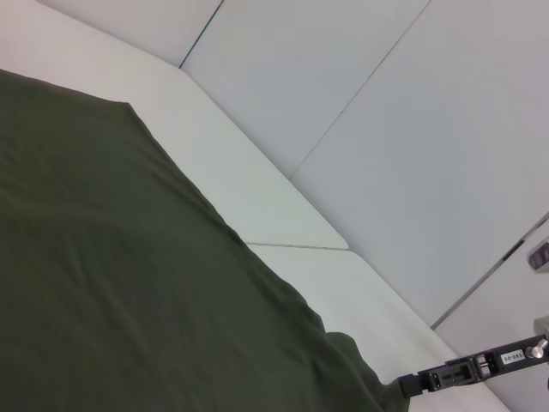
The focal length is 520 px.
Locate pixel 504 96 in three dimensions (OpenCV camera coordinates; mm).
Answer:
(358, -171, 800)

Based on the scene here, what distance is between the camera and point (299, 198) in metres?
0.948

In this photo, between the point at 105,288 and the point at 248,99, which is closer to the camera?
the point at 105,288

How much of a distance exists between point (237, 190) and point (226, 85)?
398mm

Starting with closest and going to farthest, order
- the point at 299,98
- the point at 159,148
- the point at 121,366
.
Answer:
the point at 121,366, the point at 159,148, the point at 299,98

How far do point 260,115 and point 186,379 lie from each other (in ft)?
2.428

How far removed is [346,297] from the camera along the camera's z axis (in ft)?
2.364

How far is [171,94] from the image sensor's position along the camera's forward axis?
3.080 ft

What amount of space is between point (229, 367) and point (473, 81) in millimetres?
629

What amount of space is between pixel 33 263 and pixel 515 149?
2.263 ft

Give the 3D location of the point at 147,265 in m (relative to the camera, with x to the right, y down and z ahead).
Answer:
(-0.106, 0.050, 0.458)

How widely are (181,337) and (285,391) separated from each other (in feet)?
0.329

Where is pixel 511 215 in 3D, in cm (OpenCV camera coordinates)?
(36.4, 1.0, 79.0)

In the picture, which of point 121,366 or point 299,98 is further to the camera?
point 299,98

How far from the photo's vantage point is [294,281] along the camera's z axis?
0.650m

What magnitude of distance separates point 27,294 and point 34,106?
0.285 meters

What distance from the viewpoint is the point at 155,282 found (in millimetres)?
447

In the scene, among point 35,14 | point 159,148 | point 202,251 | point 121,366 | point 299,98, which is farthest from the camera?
point 299,98

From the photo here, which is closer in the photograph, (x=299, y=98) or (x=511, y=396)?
(x=511, y=396)

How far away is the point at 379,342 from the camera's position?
67.1 centimetres

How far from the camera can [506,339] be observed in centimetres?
78.7

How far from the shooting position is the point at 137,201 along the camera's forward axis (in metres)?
0.540

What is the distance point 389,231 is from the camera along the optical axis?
89.3 cm
